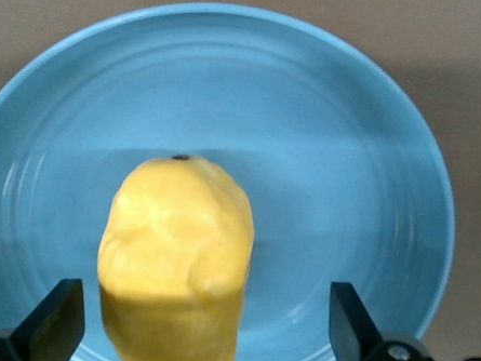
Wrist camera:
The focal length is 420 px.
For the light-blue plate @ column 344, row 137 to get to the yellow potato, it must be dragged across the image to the left.
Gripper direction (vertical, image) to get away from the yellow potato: down.
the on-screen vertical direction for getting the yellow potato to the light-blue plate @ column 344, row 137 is up
